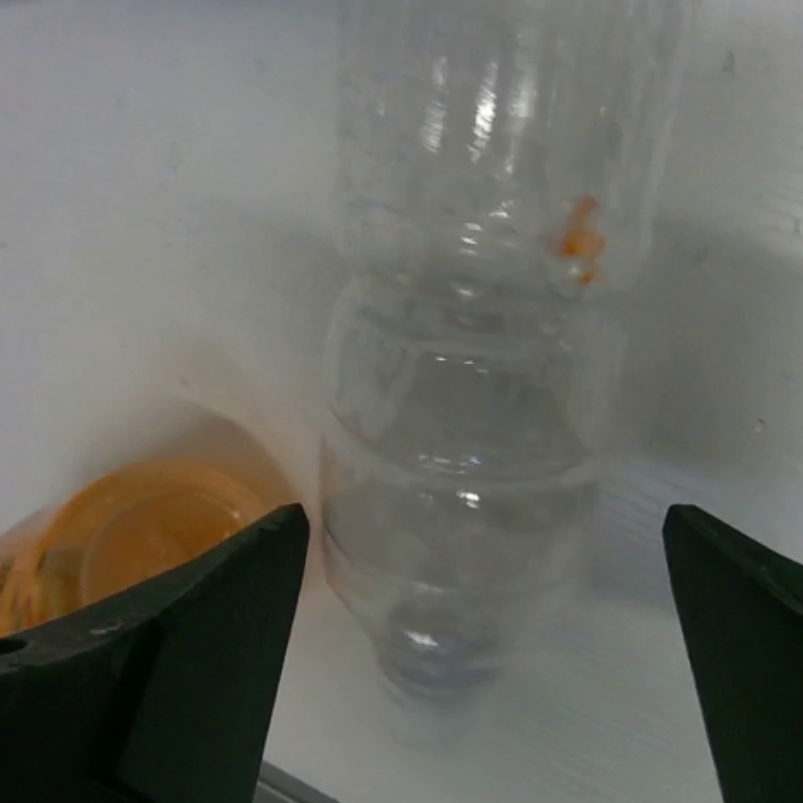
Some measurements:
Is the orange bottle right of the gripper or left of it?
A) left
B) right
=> A)
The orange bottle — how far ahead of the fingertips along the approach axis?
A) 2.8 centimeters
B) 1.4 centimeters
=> B)
